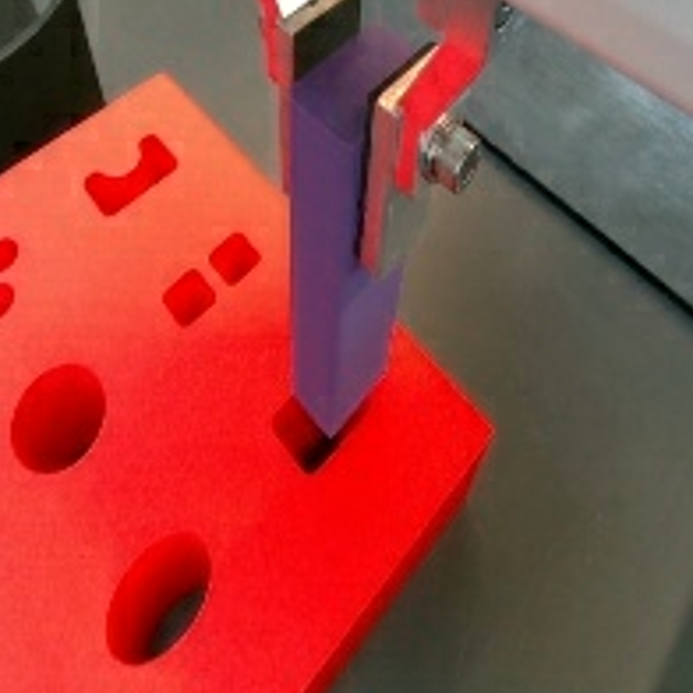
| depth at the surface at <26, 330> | 22.1 cm |
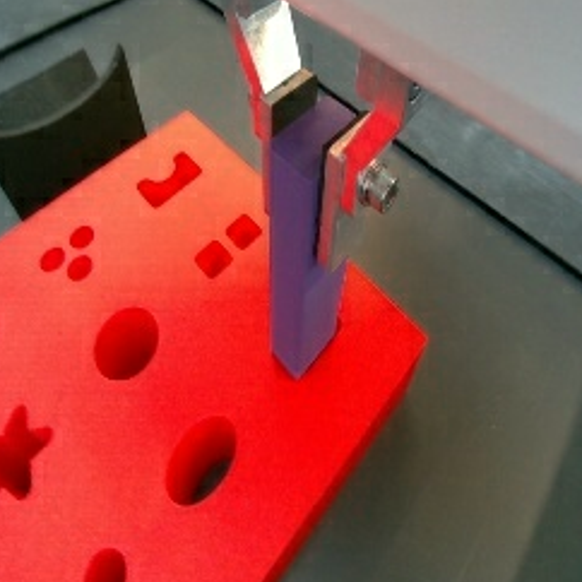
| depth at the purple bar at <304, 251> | 14.1 cm |
